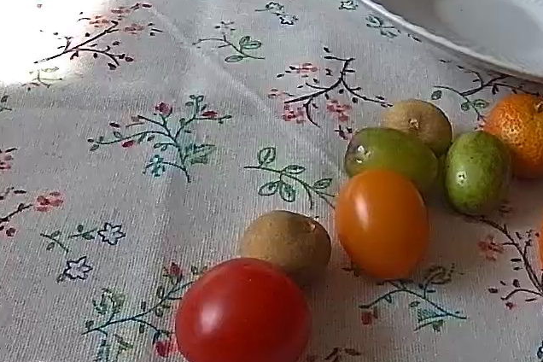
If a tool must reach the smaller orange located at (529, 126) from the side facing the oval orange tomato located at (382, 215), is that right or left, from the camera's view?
left
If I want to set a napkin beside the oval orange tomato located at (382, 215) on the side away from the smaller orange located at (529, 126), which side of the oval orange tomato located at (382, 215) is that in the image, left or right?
left
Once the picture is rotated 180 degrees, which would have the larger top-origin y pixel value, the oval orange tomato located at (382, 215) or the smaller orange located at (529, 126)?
the smaller orange
